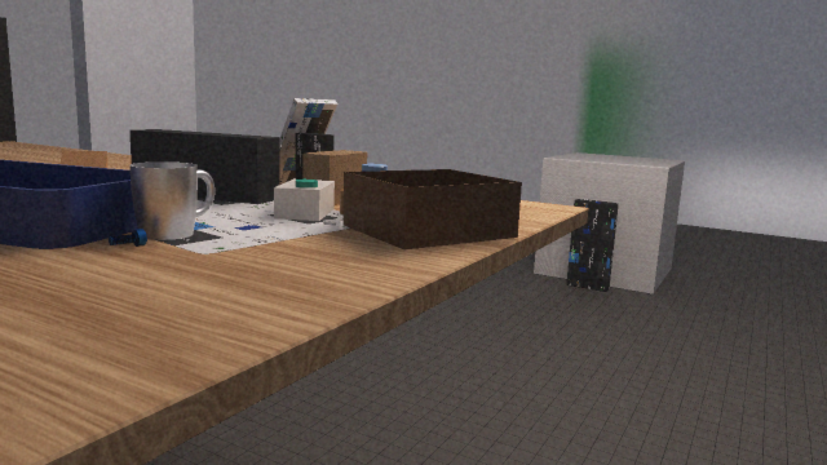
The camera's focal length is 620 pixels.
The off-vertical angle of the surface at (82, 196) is 0°.
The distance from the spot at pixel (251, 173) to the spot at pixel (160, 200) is 28.0 cm.
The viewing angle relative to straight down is 78°.
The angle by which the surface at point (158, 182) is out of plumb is 1°.
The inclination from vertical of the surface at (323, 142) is 0°.
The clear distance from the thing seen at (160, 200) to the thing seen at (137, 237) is 2.0 cm.
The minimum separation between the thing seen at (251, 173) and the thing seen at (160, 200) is 17.3 cm.
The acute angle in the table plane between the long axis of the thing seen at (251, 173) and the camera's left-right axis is 21°.
